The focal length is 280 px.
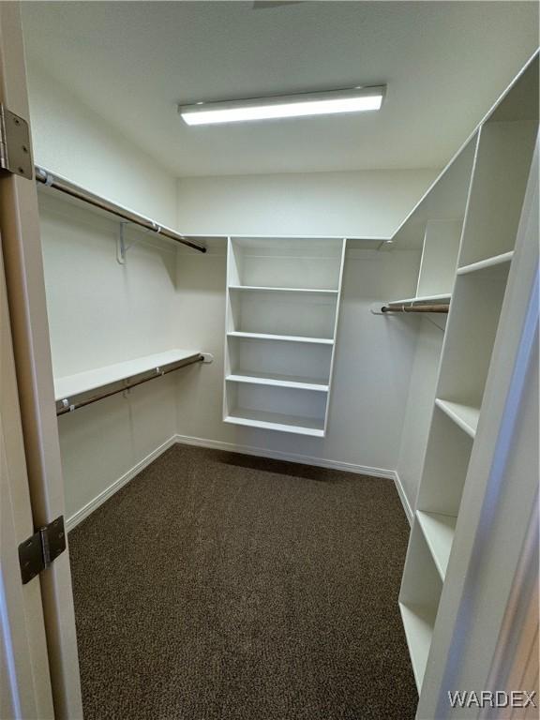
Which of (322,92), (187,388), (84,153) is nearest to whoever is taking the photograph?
(322,92)

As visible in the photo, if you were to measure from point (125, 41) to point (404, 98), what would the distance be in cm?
137

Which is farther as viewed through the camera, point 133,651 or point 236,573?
point 236,573

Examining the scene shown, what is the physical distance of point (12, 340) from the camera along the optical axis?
0.48 meters

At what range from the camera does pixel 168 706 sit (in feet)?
3.49

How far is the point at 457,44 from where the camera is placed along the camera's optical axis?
1.15 m

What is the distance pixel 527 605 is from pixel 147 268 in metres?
2.70

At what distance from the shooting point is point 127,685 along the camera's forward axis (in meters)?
1.12

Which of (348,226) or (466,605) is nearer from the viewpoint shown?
(466,605)

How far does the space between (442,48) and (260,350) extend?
7.01 feet

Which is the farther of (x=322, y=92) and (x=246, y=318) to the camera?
(x=246, y=318)

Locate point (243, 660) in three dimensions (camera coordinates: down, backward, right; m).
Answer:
(1.32, -1.21, -0.12)

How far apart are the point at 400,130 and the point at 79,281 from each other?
87.6 inches

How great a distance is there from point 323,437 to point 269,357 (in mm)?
898

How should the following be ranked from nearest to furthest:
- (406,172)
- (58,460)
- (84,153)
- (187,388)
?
(58,460) → (84,153) → (406,172) → (187,388)

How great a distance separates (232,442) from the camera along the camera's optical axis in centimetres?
295

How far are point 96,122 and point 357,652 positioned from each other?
325 cm

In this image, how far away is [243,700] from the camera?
109cm

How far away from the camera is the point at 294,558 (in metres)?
1.74

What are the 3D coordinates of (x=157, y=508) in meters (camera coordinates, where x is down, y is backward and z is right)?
(1.12, -2.08, -0.85)

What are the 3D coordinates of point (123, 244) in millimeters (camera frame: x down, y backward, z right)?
(-859, -2049, -1088)

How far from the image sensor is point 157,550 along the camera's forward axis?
68.1 inches

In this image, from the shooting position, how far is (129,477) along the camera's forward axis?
7.84ft
